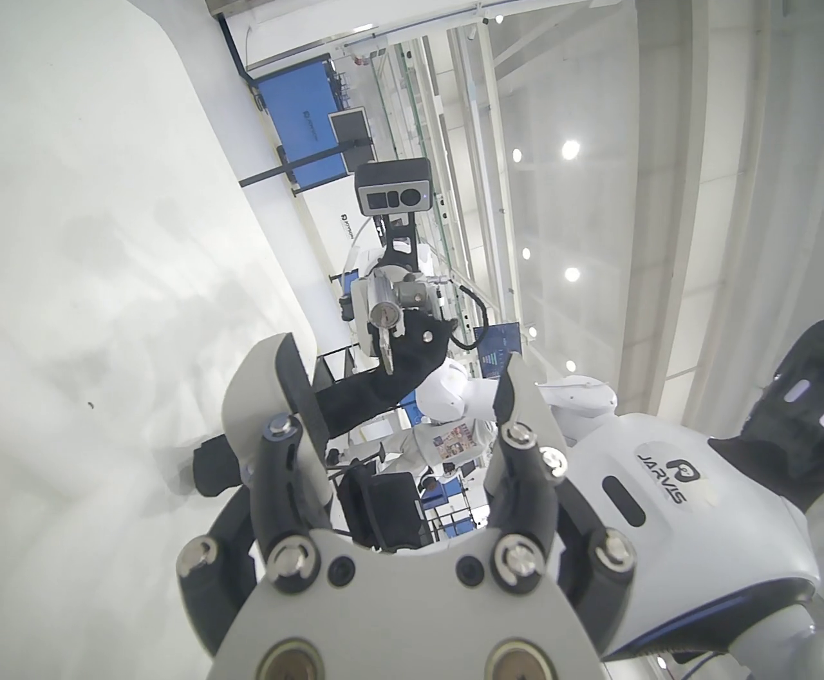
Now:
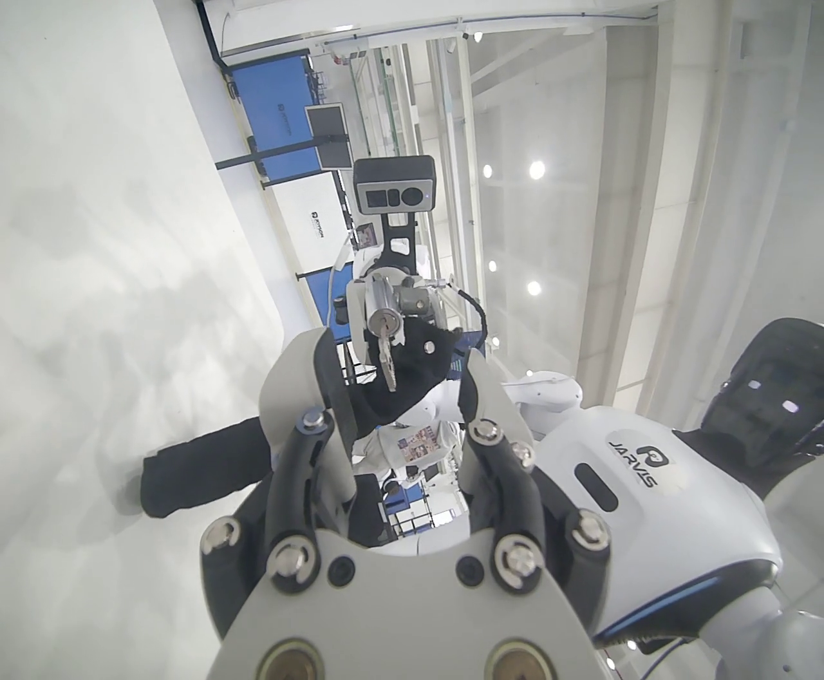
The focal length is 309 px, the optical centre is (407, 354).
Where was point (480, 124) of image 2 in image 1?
[507, 108]
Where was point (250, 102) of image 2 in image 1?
[277, 112]
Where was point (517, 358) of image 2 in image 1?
[556, 348]
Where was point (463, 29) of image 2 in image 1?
[482, 14]
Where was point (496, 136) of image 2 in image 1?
[524, 119]
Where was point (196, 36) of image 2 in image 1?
[222, 54]
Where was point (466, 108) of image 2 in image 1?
[490, 93]
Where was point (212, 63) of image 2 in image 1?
[238, 78]
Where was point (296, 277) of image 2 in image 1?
[329, 278]
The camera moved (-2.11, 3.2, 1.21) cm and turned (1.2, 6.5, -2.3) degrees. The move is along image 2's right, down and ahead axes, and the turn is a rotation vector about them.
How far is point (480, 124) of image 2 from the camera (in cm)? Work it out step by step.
Match in image 1: (507, 108)
Lens distortion: too large to triangulate
Depth: about 479.5 cm
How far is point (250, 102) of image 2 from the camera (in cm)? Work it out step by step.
Match in image 1: (277, 112)
Lens distortion: too large to triangulate
Depth: about 339.3 cm
